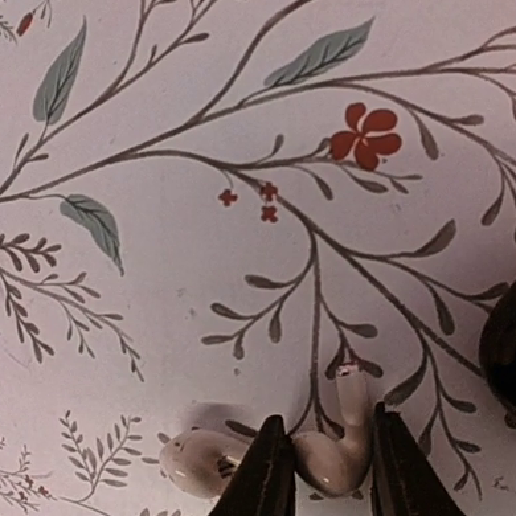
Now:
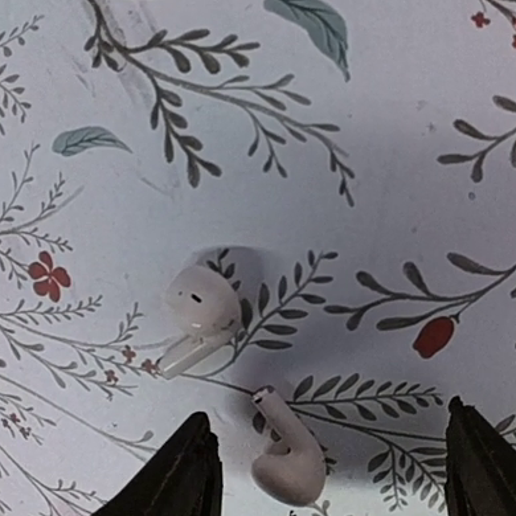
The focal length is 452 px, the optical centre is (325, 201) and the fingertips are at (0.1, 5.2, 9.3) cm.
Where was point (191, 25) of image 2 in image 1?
[18, 230]
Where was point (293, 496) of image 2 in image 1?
out of view
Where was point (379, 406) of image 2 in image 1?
out of view
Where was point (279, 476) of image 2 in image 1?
out of view
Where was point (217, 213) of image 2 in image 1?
[58, 383]
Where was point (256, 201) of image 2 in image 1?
[79, 375]
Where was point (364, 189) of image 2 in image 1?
[149, 368]
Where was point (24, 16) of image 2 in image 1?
out of view
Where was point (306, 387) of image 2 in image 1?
out of view
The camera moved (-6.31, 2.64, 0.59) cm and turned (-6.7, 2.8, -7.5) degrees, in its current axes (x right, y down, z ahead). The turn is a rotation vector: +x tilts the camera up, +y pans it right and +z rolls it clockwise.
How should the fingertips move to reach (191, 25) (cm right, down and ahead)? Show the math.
Match in image 1: (18, 230)
Lens distortion: too large to triangulate
Depth ≈ 10.1 cm
Right of the camera ≈ -3.3 cm
Down from the camera ≈ -4.3 cm
Offset = (right, down, depth) - fingertips = (-3.3, -4.3, 10.1) - (0.1, 5.2, 9.3) = (-3.4, -9.5, 0.8) cm
If I closed now, would that point be between the fingertips? no
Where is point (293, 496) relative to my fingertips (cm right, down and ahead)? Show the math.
Match in image 1: out of view, so can't triangulate
Depth ≈ 9.3 cm
Right of the camera ≈ -0.8 cm
Down from the camera ≈ 7.1 cm
Offset = (right, down, depth) - fingertips = (-0.8, 7.1, 9.3) - (0.1, 5.2, 9.3) = (-0.9, 1.9, 0.0) cm
If I closed now, would that point be between the fingertips? maybe
